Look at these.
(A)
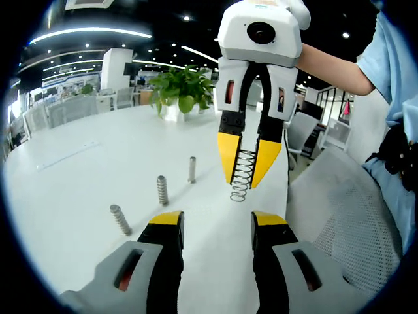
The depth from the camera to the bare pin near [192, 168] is 0.268 meters.
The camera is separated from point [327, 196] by 0.182 meters.
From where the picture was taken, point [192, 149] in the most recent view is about 0.420 meters away.
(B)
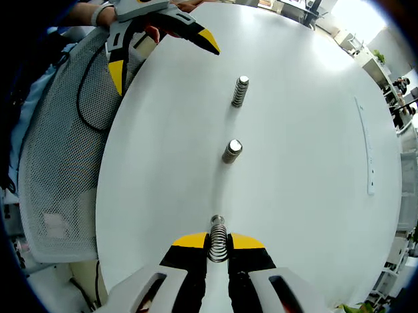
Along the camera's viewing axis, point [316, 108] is 0.207 meters out.
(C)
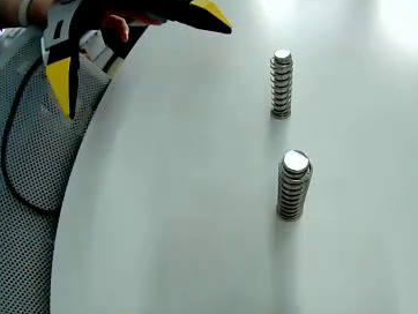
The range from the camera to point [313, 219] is 0.140 meters.
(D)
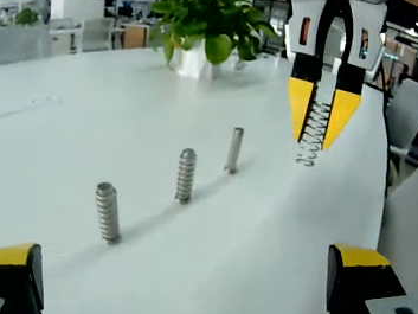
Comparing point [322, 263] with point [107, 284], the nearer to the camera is point [107, 284].
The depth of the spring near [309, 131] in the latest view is 0.183 meters.
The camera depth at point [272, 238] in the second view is 0.162 meters.
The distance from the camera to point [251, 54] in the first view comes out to 0.101 meters.
